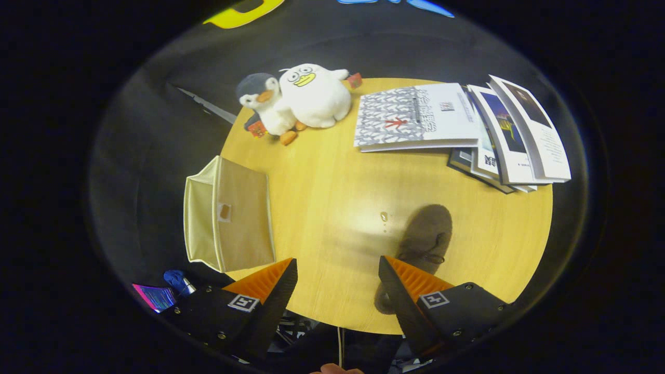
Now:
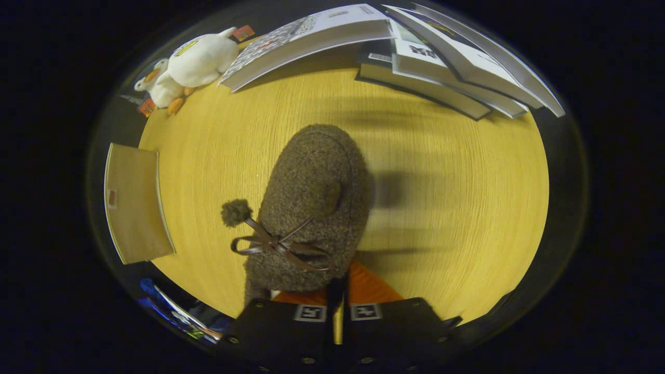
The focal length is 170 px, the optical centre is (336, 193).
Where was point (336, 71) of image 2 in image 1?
[436, 155]
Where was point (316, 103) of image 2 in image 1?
[425, 180]
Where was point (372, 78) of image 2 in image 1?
[456, 166]
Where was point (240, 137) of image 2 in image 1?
[374, 192]
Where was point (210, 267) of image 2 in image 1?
[318, 275]
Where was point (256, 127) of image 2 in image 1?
[387, 188]
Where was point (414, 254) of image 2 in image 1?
[461, 268]
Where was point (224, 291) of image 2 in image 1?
[321, 294]
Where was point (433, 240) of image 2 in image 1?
[471, 261]
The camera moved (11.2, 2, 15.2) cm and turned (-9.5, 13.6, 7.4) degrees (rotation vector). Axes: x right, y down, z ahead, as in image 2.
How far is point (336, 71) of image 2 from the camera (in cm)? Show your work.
In image 1: (436, 155)
Lens distortion: too large to triangulate
Depth by eye: about 16.1 cm
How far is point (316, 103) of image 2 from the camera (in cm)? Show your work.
In image 1: (425, 180)
Lens distortion: too large to triangulate
Depth by eye: about 16.6 cm
